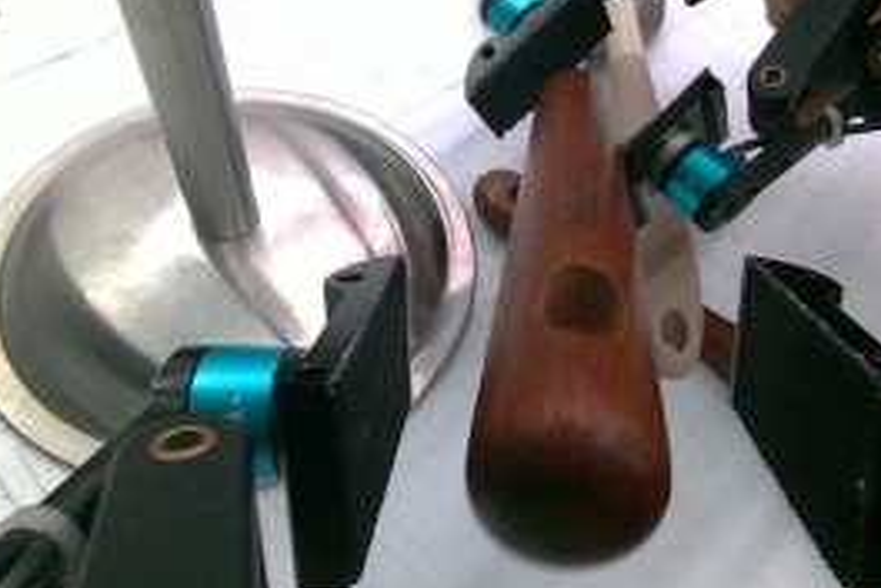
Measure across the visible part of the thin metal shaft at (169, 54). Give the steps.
Actual size ~ 1.7 cm
Opposite edges: (142, 64), (218, 39)
Size in pixels = sqrt((218 - 142)**2 + (64 - 39)**2) = 80 px
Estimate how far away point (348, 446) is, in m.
0.076
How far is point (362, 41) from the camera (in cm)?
29.3
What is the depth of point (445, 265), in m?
0.232
